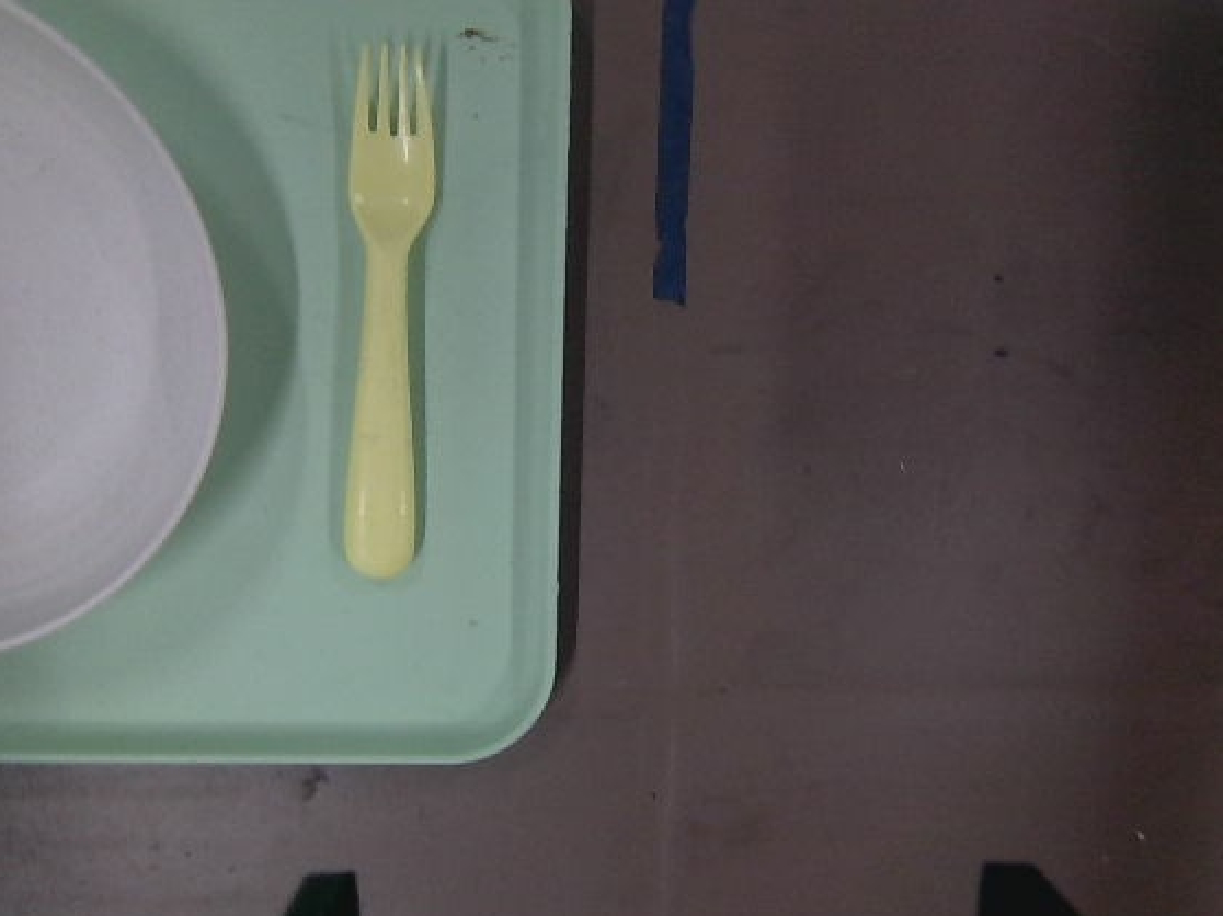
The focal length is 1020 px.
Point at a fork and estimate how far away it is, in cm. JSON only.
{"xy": [391, 143], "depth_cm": 30.4}
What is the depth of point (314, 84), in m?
0.30
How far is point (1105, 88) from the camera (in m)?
0.32
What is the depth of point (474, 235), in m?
0.31
